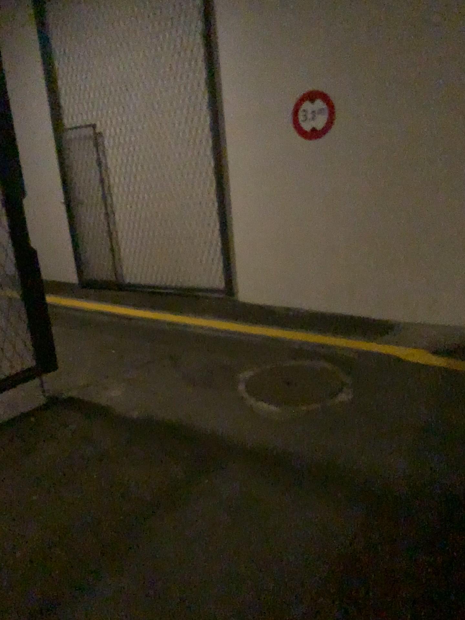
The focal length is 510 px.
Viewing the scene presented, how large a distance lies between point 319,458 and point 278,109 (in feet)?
10.5

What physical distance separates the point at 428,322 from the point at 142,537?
305 centimetres

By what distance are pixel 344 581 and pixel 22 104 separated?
3105 mm

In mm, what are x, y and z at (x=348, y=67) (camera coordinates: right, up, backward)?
(948, 1901, -4102)

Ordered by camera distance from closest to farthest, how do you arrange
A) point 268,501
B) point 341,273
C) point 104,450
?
point 268,501 → point 104,450 → point 341,273

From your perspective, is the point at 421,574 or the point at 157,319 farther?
the point at 157,319

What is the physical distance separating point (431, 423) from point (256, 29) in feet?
11.7

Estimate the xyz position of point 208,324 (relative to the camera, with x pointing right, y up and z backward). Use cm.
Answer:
(-21, -20, -465)

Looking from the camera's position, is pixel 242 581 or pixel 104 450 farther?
pixel 104 450

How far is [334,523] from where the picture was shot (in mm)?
2098

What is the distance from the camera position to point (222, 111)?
15.9 ft

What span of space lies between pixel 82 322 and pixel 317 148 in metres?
2.75

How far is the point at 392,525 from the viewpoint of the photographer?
81.1 inches

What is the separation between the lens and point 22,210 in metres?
3.22

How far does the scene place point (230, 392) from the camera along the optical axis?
3.34 m

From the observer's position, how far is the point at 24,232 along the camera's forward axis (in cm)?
328

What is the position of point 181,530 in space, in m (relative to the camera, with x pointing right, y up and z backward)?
(-0.21, -0.94, -2.11)

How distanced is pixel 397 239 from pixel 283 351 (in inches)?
53.7

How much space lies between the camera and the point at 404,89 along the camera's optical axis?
12.8 feet

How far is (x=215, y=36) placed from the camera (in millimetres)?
4676

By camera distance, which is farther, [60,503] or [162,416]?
[162,416]

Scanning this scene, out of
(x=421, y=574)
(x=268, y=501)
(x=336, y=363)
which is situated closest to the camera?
(x=421, y=574)

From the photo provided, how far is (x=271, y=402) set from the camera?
3178 mm
